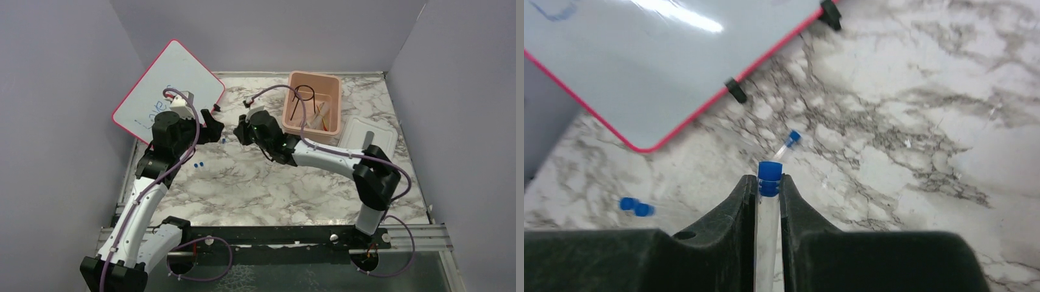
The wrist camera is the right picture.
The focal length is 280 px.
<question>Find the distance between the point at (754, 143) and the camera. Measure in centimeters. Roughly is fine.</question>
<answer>35 centimeters or so.</answer>
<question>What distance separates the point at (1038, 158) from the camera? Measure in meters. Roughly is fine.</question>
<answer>Around 0.26 meters.</answer>
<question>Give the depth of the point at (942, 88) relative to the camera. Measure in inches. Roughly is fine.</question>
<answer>The camera is 12 inches from the point at (942, 88).</answer>
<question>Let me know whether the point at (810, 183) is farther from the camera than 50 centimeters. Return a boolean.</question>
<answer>False</answer>
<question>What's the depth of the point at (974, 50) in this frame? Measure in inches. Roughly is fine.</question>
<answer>Its depth is about 12 inches.</answer>
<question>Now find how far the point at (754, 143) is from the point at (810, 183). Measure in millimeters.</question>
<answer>I'd say 86 millimeters.</answer>
